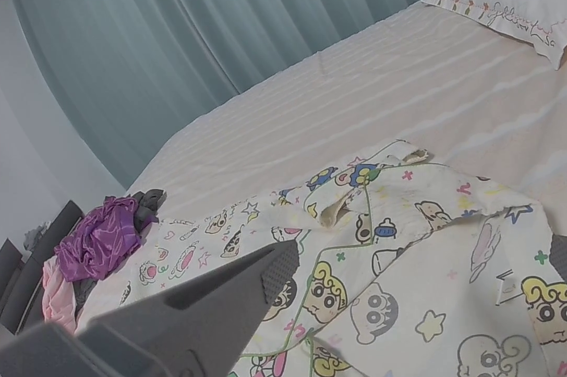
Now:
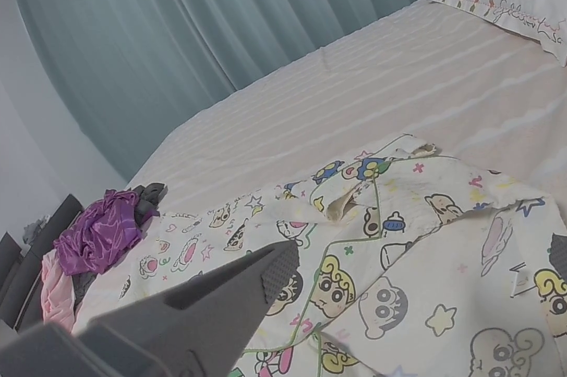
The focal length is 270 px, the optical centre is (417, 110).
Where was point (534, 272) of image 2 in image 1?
[521, 279]
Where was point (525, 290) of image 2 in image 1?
[512, 298]
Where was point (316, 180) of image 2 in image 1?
[310, 186]
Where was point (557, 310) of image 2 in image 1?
[544, 317]
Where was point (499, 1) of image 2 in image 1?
[494, 4]
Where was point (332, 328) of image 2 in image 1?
[324, 333]
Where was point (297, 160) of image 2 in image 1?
[292, 166]
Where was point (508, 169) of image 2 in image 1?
[498, 175]
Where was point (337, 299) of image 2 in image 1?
[329, 304]
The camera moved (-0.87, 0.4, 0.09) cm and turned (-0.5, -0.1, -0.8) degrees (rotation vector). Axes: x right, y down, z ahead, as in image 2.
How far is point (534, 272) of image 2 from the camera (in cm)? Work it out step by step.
Same point in image 1: (521, 279)
Lens distortion: too large to triangulate
Depth ≈ 13.7 cm
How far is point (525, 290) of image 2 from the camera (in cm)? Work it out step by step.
Same point in image 1: (512, 298)
Lens distortion: too large to triangulate
Depth ≈ 13.3 cm
